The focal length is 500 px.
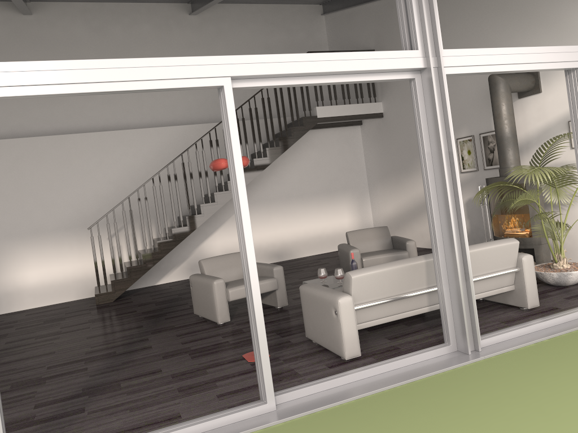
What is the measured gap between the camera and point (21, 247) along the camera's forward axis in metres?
8.75

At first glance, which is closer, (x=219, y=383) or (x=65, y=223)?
(x=219, y=383)

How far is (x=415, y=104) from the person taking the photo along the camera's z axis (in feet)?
12.8

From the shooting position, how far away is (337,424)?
3.00 metres

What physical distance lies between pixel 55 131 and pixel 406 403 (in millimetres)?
9032

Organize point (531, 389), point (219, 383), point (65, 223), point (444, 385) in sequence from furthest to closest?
point (65, 223)
point (219, 383)
point (444, 385)
point (531, 389)

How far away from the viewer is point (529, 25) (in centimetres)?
676

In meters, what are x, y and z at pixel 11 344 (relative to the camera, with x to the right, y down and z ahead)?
(-3.47, 1.84, 6.24)

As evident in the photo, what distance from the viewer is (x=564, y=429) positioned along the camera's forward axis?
2613mm

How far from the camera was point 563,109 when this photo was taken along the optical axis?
6460 millimetres

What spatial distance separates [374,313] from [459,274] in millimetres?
829

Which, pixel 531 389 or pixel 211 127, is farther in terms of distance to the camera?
pixel 211 127

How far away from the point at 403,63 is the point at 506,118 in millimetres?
3498

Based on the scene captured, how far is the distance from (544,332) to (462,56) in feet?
7.59

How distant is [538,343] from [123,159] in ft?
25.3

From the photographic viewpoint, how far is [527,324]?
4124mm

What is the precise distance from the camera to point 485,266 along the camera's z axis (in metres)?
4.60

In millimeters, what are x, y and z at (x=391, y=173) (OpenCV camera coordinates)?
(2117, -492, 10336)

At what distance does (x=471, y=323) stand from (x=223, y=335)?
2.62 meters

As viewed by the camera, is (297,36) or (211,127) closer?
(211,127)

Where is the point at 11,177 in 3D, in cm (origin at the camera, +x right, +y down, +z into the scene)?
(-486, -34, 874)

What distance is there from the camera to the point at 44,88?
2851mm

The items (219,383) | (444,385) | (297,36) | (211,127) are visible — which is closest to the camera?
(444,385)
